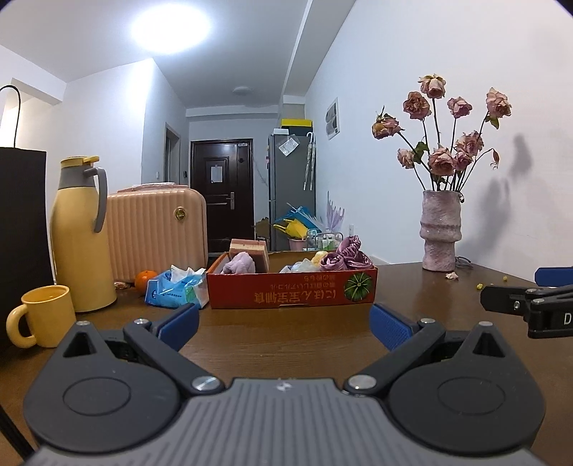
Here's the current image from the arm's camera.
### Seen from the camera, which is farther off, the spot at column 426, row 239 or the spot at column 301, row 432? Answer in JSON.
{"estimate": "spot at column 426, row 239"}

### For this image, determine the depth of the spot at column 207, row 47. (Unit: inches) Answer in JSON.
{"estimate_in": 92}

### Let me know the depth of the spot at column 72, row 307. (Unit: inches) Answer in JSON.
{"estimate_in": 13}

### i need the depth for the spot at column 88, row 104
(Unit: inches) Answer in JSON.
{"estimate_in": 89}

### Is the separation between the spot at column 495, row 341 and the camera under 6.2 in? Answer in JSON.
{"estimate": true}

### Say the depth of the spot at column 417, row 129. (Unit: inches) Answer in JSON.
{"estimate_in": 43}

